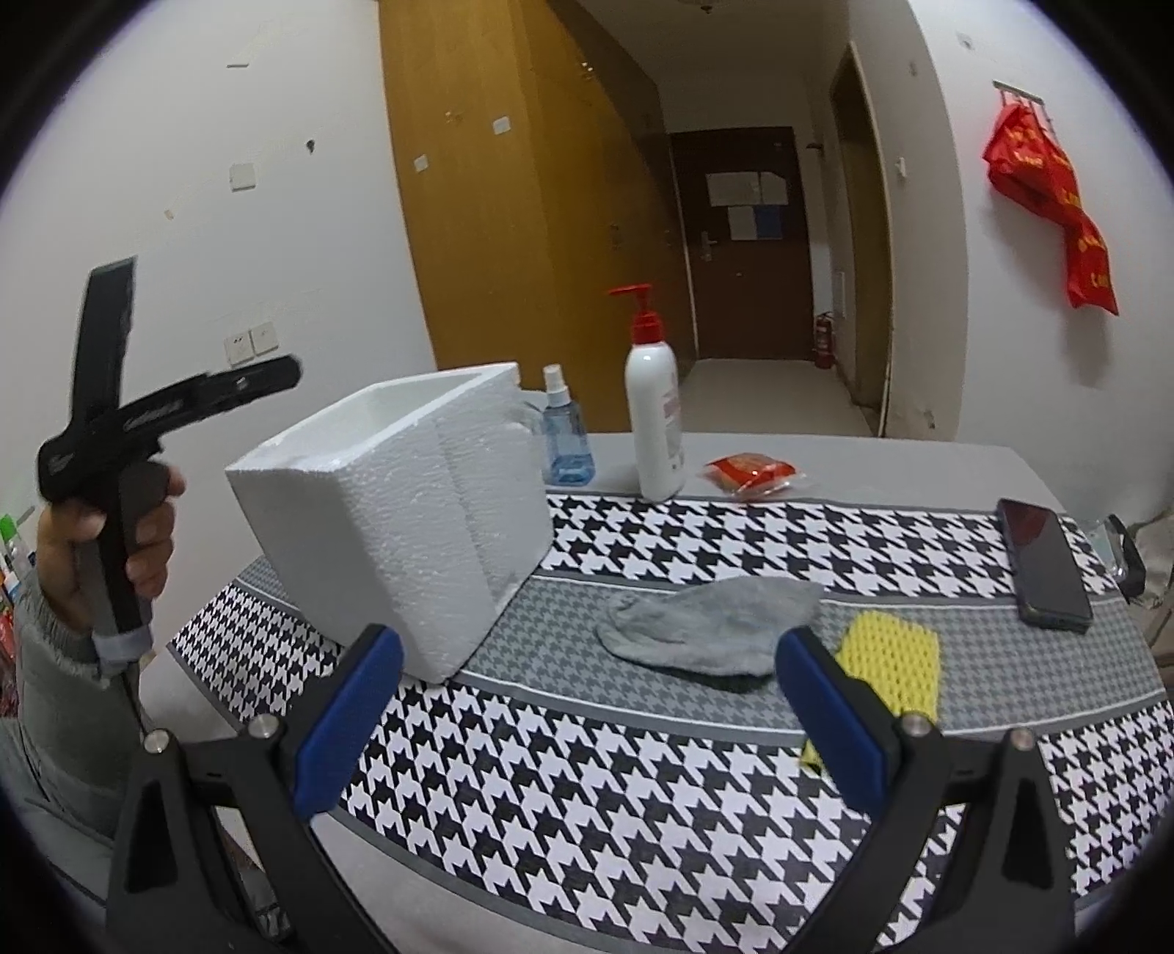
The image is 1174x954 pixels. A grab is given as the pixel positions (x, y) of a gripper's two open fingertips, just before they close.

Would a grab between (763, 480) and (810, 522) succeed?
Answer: No

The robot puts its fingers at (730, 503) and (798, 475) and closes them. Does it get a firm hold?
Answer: Yes

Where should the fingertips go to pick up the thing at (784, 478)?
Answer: [[729, 498], [803, 480]]

